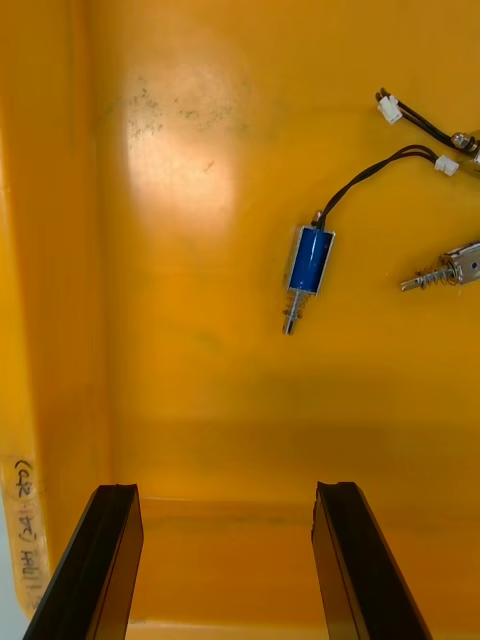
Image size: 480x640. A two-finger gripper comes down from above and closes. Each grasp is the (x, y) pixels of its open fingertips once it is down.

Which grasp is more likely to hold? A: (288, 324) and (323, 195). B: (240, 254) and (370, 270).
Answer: B

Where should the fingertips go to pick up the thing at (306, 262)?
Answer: [[265, 249], [345, 271]]

